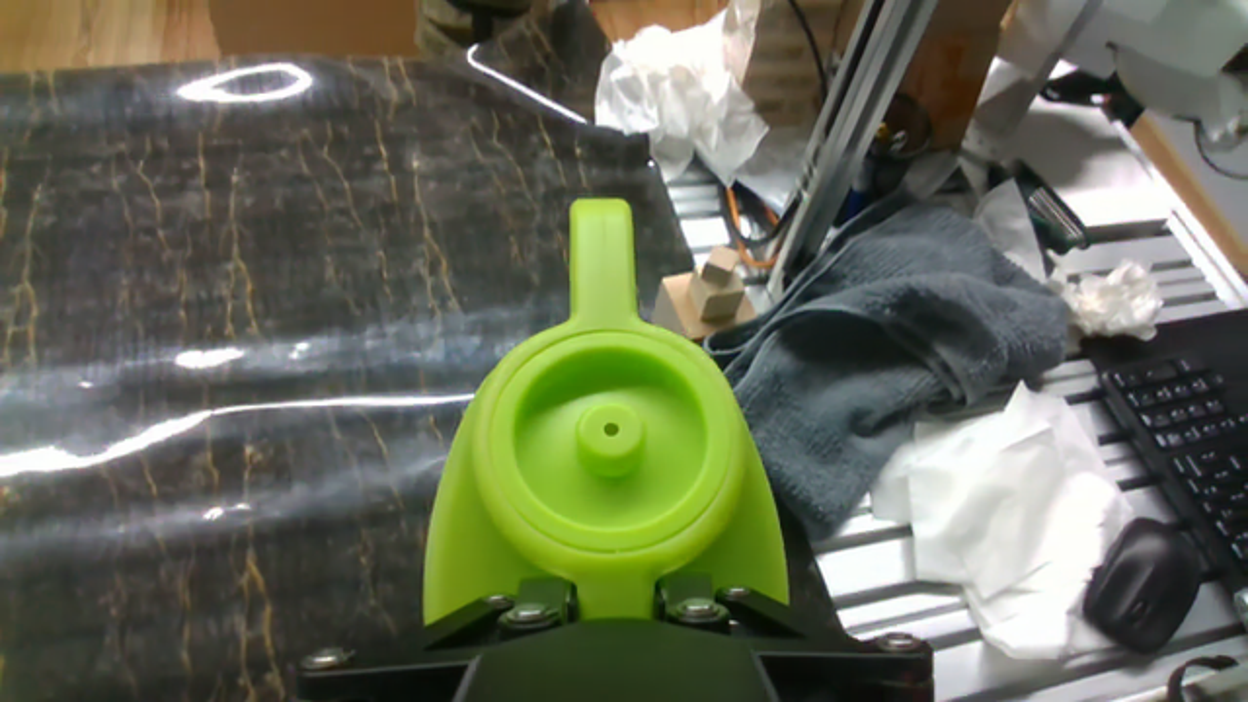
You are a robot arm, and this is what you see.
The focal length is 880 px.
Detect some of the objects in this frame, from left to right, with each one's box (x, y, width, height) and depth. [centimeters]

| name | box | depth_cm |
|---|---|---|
| white crumpled tissue | [595, 12, 173, 173] | 79.2 |
| small wooden block | [651, 273, 106, 70] | 65.2 |
| small wooden block | [688, 273, 57, 49] | 63.0 |
| small wooden block | [700, 246, 41, 39] | 61.6 |
| dark gray towel | [706, 197, 361, 341] | 65.2 |
| white crumpled tissue | [872, 384, 261, 275] | 64.2 |
| cardboard box | [899, 0, 111, 150] | 77.5 |
| white crumpled tissue | [1049, 257, 115, 84] | 74.6 |
| black computer mouse | [1084, 519, 117, 134] | 60.9 |
| black keyboard | [1100, 355, 148, 236] | 71.2 |

